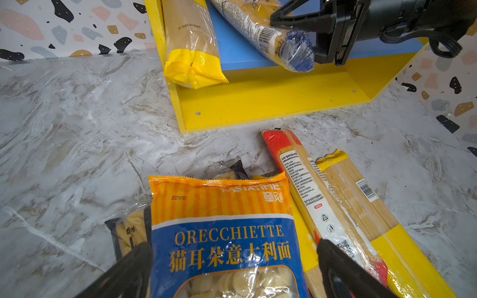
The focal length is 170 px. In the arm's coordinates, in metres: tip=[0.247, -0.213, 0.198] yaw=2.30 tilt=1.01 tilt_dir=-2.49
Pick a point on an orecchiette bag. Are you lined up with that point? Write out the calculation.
Orecchiette bag: at (221, 231)
Where the gripper would land, going straight down: (224, 258)
Offset right in the picture: about -0.003 m
Offset up in the picture: about 0.023 m
Picture right, in the arm's axes = (cos(yaw), sin(yaw)) = (cos(2.30), sin(2.30)) = (-0.666, 0.746)
Picture up, in the arm's axes = (-sin(yaw), cos(yaw)) = (-0.746, -0.666)
Move = offset right * picture right + offset up * picture up = -0.003 * (-0.666, 0.746) + 0.023 * (-0.746, -0.666) = (-0.015, -0.018) m
New position = tip + move = (0.247, -0.213) + (-0.015, -0.018) = (0.232, -0.231) m
Length of the move = sqrt((-0.015)^2 + (-0.018)^2) = 0.023 m
Lined up (within 0.02 m)? 0.023 >= 0.02, so no
